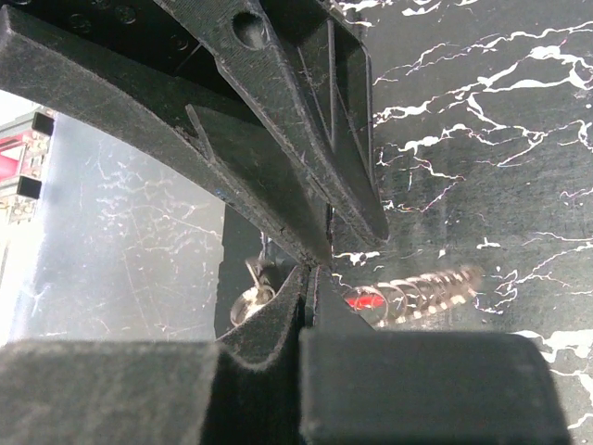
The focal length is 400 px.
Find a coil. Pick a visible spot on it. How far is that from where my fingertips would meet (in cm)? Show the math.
Where the fingertips would meet: at (310, 274), depth ≈ 14.9 cm
Coil: at (395, 301), depth ≈ 32.4 cm
Ahead = object depth - fingertip depth = 32.4 - 14.9 = 17.5 cm
Right of the fingertips ≈ 5.9 cm
Down from the fingertips ≈ 4.3 cm
Total distance = √(ahead² + right² + down²) = √(17.5² + 5.9² + 4.3²) = 19.0 cm
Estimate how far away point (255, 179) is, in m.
0.143
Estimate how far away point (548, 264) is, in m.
0.280
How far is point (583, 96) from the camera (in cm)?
29.5
